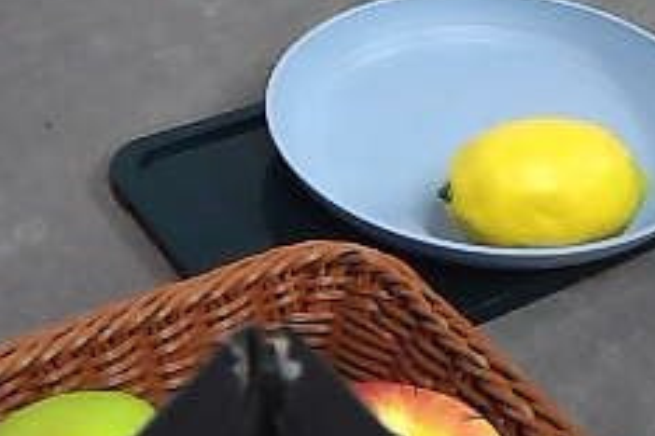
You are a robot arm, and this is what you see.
Sliding the lemon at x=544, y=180 straight sideways out of the frame, which way is the shorter trip, left or right?
A. right
B. left
Answer:
A
Would the lemon be in the half of this photo touching the neighbouring image if the neighbour went on the right?
A. no
B. yes
Answer:
B
